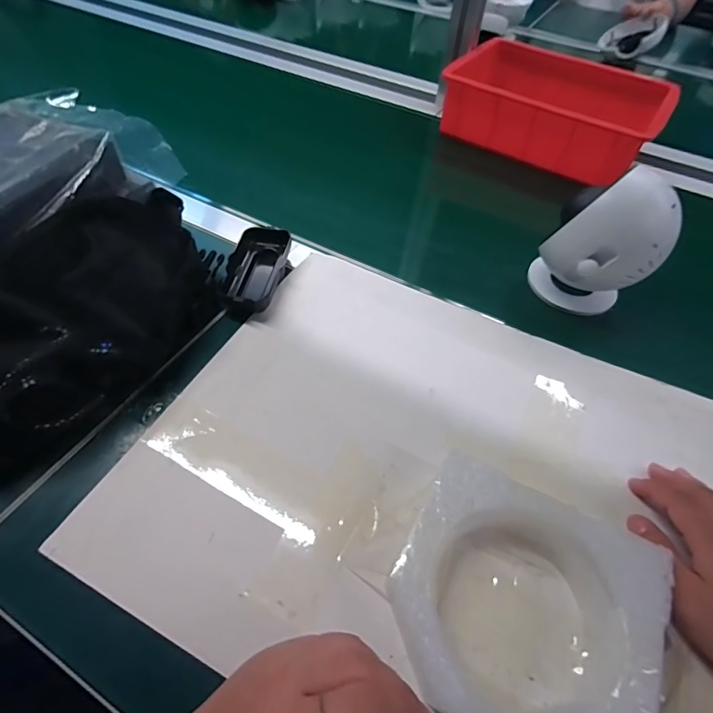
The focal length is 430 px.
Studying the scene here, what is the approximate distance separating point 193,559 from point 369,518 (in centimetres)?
11.9

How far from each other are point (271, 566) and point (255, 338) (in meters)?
0.196

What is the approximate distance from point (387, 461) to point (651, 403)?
245 millimetres

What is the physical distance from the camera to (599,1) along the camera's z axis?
1.146 m

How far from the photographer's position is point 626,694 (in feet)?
0.720

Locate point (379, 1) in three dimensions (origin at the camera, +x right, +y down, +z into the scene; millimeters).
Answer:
(61, -939, 1128)

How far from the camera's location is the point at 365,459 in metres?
0.330

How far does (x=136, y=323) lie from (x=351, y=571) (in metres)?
0.254

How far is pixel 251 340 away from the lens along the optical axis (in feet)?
1.290

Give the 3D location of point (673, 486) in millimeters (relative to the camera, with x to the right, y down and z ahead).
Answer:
(225, 93, 303)

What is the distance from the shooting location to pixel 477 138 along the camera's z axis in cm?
62.3

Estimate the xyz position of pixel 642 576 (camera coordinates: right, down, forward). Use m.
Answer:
(0.170, 0.130, 0.253)

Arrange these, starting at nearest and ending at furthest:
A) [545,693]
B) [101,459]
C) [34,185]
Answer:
[545,693]
[101,459]
[34,185]

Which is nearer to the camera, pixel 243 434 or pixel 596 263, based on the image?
pixel 243 434

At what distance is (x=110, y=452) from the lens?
32.1 cm

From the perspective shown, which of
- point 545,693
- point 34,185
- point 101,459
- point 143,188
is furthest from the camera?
point 143,188

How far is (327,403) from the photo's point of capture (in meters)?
0.361

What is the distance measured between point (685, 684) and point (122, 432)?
0.405m

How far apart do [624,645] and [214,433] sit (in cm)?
29.1

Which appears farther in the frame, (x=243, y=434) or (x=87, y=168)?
(x=87, y=168)

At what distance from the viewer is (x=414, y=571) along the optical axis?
25.1 cm

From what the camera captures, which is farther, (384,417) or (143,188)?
(143,188)

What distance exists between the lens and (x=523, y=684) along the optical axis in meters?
0.249
